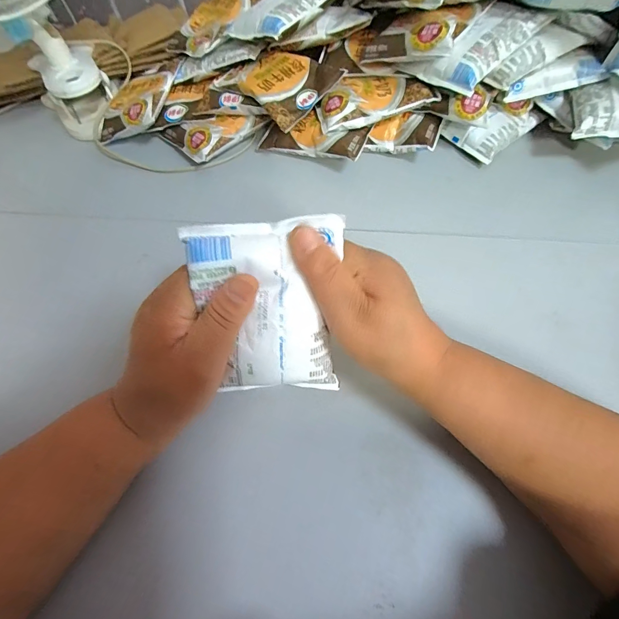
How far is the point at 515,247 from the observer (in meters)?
0.342

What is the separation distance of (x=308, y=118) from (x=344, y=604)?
44.7 centimetres

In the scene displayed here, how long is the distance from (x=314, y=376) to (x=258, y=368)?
0.129 ft

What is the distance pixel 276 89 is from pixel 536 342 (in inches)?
14.51

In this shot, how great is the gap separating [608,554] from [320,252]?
219mm

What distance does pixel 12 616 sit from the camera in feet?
0.617

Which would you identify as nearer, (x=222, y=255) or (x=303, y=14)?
(x=222, y=255)

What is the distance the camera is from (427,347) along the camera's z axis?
0.667ft

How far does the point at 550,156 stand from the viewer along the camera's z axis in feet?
1.283

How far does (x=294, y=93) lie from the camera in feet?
1.227

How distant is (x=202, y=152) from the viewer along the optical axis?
389mm

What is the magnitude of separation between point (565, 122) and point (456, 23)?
176 millimetres

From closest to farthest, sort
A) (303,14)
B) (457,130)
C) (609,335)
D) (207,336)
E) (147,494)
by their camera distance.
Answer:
(207,336) → (147,494) → (609,335) → (303,14) → (457,130)

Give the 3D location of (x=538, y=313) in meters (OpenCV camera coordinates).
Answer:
(0.208, 0.004, 0.305)

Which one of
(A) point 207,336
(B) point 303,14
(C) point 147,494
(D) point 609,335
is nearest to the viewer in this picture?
(A) point 207,336

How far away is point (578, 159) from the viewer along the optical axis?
38.8cm

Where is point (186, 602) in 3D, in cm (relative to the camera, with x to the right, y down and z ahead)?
(-8.1, 19.4, 22.1)

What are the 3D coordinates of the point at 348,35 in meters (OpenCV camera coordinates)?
(0.045, -0.321, 0.393)

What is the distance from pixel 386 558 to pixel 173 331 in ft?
0.674

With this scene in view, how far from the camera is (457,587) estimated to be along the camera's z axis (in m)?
0.214

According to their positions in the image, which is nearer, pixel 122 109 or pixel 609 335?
pixel 609 335

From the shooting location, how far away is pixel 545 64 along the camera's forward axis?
0.353m
